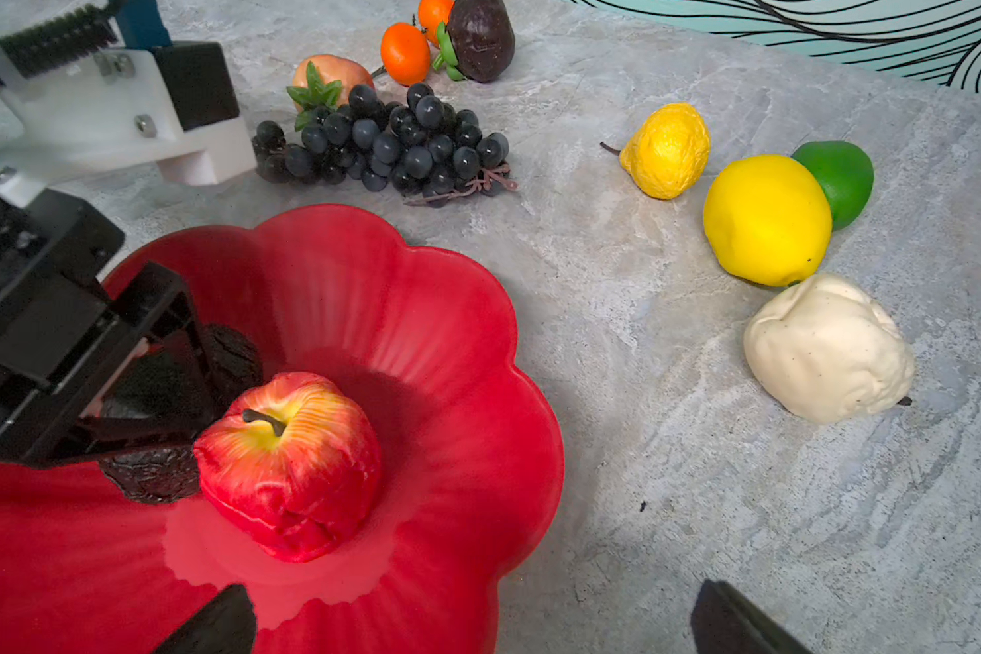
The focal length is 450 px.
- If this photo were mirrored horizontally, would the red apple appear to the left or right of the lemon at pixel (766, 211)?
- Right
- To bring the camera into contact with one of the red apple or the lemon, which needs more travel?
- The lemon
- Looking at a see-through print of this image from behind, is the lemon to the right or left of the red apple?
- Left
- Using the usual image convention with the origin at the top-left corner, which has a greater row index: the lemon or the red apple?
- The red apple
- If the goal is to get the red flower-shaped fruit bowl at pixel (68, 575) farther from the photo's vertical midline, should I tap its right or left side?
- Right
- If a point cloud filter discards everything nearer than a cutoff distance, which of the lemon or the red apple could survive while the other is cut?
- The lemon
